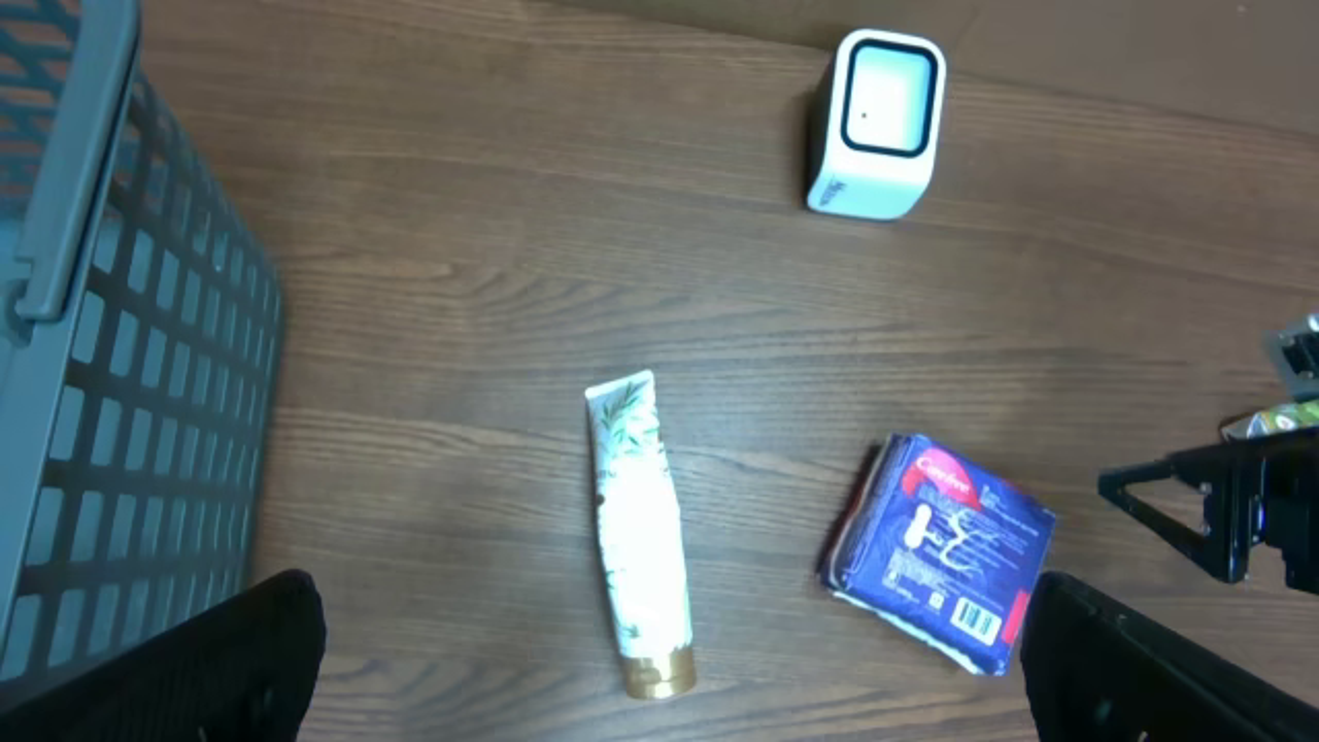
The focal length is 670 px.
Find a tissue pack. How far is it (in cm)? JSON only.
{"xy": [940, 545], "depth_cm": 45.7}
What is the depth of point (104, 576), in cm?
26.6
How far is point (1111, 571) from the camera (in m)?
0.533
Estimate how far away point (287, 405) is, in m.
0.469
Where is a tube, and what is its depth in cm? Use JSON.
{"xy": [639, 522], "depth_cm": 44.0}
